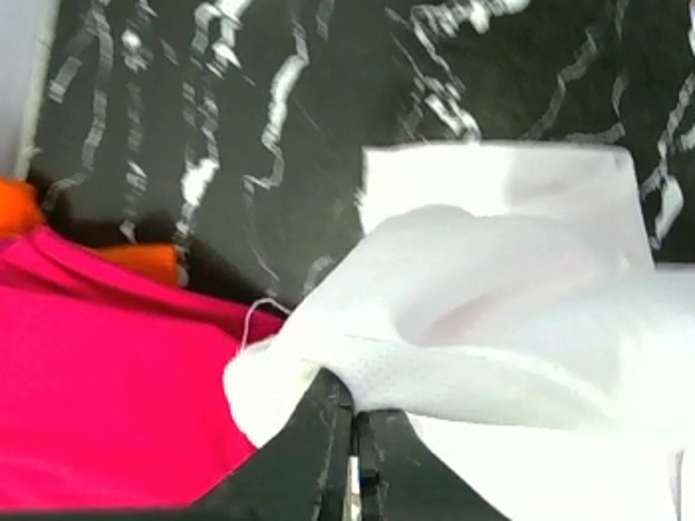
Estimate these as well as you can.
Looking through the camera, the point at column 205, row 10 is about 0.412 m away.
From the viewpoint of this photo, the point at column 120, row 259 is 0.430 m away.
In camera coordinates, the point at column 52, row 267 has a depth of 0.391 m.
Taking depth into account, the point at column 10, row 301 and the point at column 509, row 160 are 0.252 m apart.
Along the camera's viewing axis, the point at column 10, row 301 is 0.383 m out.
The photo places the point at column 509, row 160 at a depth of 0.370 m.
